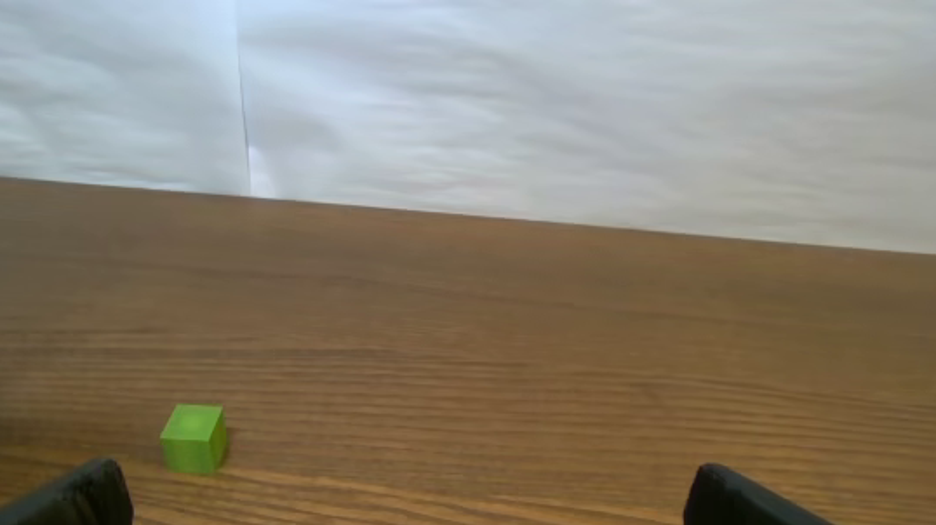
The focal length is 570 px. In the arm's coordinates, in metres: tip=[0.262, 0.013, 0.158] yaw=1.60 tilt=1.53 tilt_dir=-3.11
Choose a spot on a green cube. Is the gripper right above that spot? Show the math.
Green cube: pixel (192, 437)
Where the gripper would land: below the picture
Gap right in the picture ≈ -0.111 m
Gap up in the picture ≈ 0.156 m
Picture right, in the arm's axes = (cos(yaw), sin(yaw)) = (cos(1.60), sin(1.60)) = (-0.029, 1.000)
Picture up, in the arm's axes = (-sin(yaw), cos(yaw)) = (-1.000, -0.029)
Move = gap right × picture right + gap up × picture up = -0.111 × (-0.029, 1.000) + 0.156 × (-1.000, -0.029) = (-0.153, -0.116) m
Target = tip + move = (0.262, 0.013) + (-0.153, -0.116) = (0.109, -0.103) m
Distance to move = √((-0.153)² + (-0.116)²) = 0.192 m
Lined up (within 0.02 m)? 0.192 ≥ 0.02, so no
